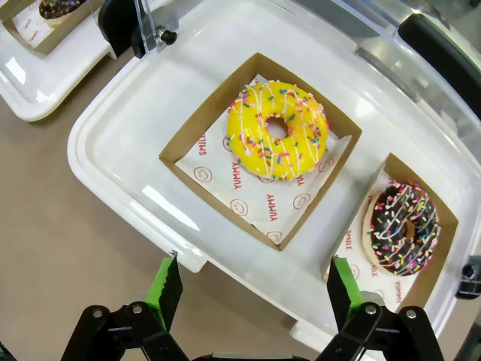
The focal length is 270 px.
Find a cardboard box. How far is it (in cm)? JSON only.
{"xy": [258, 64], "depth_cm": 25.0}
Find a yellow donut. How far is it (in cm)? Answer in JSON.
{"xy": [274, 158], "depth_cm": 22.5}
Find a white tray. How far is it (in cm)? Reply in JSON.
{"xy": [121, 133], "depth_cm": 23.9}
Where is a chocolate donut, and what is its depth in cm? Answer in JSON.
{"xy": [401, 231], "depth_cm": 21.9}
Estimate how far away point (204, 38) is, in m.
0.263
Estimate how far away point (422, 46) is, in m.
0.078
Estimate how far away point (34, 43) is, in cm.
24.8
